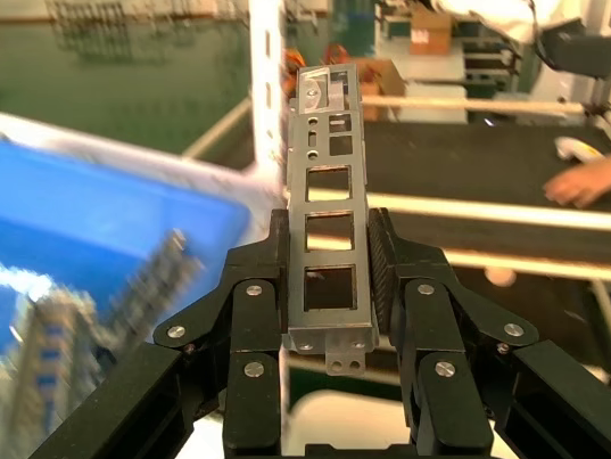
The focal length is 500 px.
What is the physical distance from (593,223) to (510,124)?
575 mm

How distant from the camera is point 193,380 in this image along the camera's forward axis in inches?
4.20

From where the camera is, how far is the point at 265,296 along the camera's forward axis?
0.119m

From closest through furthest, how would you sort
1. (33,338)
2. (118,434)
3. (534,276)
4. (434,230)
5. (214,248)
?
(118,434)
(33,338)
(214,248)
(434,230)
(534,276)

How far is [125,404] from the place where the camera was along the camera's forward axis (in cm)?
8.7

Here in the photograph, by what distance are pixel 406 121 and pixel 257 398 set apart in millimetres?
1479

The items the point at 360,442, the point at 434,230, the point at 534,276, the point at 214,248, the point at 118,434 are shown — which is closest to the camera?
the point at 118,434

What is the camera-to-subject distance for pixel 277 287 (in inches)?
5.09

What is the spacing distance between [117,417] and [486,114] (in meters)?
1.773

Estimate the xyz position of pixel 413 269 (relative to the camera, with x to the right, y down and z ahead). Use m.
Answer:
(0.028, 0.010, 0.129)

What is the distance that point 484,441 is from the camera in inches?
3.14

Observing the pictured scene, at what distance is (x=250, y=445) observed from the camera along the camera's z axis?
8.0cm

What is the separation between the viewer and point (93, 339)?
0.929 feet

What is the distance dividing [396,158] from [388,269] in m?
1.100

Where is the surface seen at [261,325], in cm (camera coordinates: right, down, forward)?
(-1.0, 2.1, 10.8)

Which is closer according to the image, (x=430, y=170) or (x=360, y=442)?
(x=360, y=442)

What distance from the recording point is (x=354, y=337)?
0.149m

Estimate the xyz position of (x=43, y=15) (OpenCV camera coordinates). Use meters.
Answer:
(-2.846, -2.328, 5.293)

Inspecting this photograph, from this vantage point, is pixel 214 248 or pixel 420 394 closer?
pixel 420 394

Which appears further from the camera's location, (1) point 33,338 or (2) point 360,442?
(2) point 360,442

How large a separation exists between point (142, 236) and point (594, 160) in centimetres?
109.3

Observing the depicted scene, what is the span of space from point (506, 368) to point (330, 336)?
56 millimetres

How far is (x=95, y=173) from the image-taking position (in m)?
0.406
